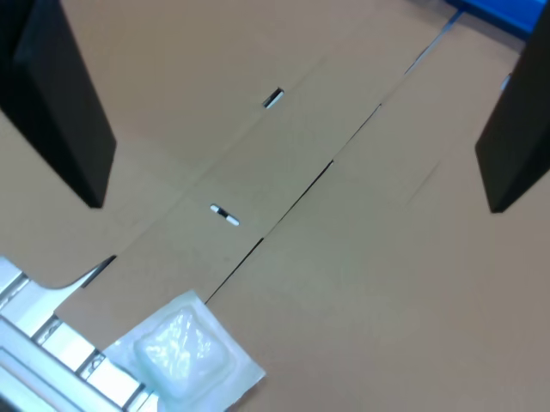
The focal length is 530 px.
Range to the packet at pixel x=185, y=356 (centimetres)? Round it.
About 33 centimetres.
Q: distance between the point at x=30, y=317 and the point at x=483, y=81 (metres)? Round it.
That's roughly 0.44 metres.
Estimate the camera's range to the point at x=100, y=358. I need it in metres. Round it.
Approximately 0.36 metres.
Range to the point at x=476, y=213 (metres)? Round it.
Approximately 0.44 metres.
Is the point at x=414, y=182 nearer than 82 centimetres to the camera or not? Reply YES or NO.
YES
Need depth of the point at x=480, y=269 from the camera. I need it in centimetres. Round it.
The depth is 41 centimetres.
